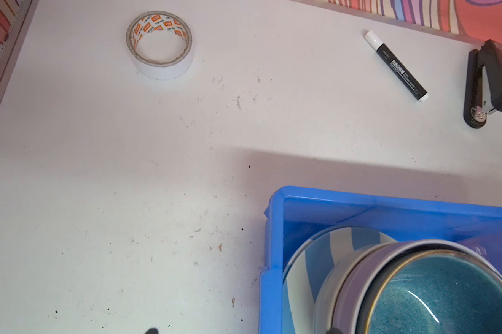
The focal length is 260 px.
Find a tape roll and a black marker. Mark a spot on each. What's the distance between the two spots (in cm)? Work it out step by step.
Tape roll: pixel (153, 20), depth: about 37.5 cm
Black marker: pixel (384, 52), depth: about 43.0 cm
Offset across the image: about 36.9 cm
Depth offset = 43.0 - 37.5 = 5.5 cm
Total distance = sqrt(offset across the image^2 + depth offset^2) = sqrt(36.9^2 + 5.5^2) = 37.3 cm
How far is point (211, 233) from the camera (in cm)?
32.9
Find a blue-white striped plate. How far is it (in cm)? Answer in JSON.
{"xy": [336, 242], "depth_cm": 29.5}
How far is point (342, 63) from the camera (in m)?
0.427
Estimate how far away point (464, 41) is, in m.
0.485
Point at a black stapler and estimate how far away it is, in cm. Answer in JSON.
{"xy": [493, 93], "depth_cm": 40.0}
